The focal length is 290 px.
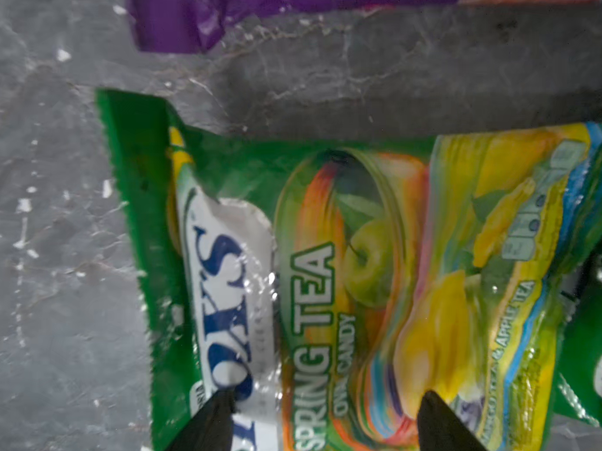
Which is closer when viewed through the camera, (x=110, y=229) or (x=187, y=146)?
(x=187, y=146)

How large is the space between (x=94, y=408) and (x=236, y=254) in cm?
14.3

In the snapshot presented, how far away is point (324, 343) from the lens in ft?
0.290

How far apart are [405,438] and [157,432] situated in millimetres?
82

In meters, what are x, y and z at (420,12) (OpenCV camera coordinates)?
(0.040, -0.067, 0.097)

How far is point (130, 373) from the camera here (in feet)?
0.496

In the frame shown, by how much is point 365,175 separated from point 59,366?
0.570 feet

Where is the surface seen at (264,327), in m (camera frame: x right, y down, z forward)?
(-0.010, 0.028, 0.087)

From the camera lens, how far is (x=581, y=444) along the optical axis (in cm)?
13.1

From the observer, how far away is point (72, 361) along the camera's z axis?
15.3 centimetres

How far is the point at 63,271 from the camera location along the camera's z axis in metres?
0.140

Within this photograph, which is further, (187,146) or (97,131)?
(97,131)

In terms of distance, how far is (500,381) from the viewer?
0.301 ft

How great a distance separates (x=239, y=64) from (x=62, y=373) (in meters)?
0.163

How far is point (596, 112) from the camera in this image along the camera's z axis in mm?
96

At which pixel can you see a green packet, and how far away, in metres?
[334, 269], 0.084 metres

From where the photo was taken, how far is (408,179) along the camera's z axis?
8.1cm
